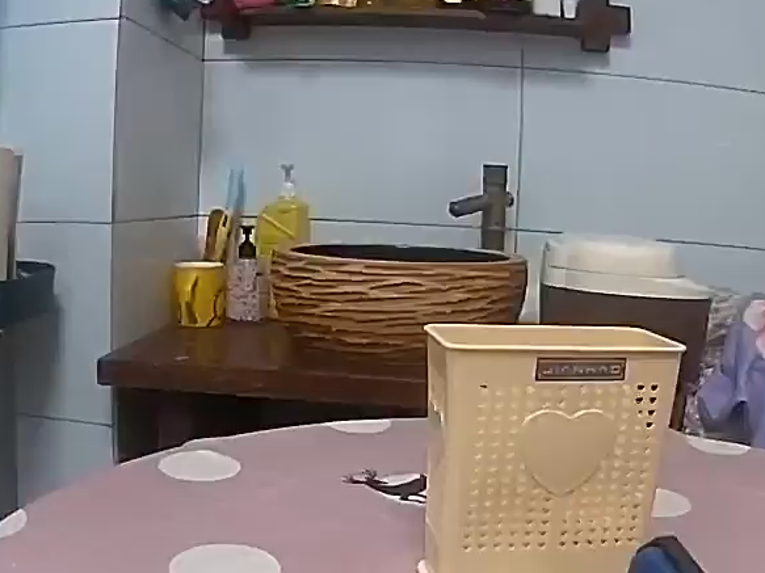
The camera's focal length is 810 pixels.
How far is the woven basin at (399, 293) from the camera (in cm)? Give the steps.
Real span ≈ 34.1 cm
Edges: (274, 294), (519, 310)
Span in pixels = sqrt((519 - 274)^2 + (310 - 294)^2) = 246 px
Distance from the camera = focal length * real span / span in pixels = 810 * 34.1 / 246 = 112.3 cm
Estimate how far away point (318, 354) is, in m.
1.12
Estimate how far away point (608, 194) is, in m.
1.37
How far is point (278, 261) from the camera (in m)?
1.13
